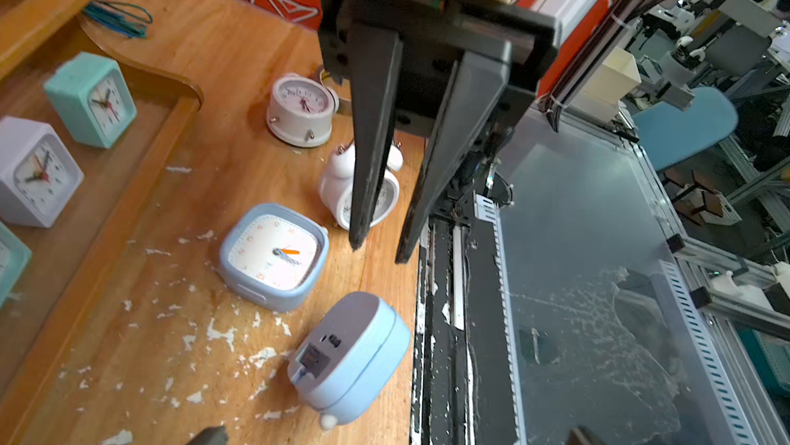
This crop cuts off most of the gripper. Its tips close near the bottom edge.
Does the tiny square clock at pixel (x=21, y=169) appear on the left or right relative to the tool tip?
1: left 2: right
1: left
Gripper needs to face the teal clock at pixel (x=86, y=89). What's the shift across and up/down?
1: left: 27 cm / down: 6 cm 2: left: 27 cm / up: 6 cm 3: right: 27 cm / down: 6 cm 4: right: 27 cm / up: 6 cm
2: left: 27 cm / up: 6 cm
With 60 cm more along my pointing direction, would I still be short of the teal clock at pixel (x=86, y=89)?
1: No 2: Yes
1: No
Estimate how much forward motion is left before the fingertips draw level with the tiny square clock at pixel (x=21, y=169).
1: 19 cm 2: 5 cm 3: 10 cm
1: 19 cm
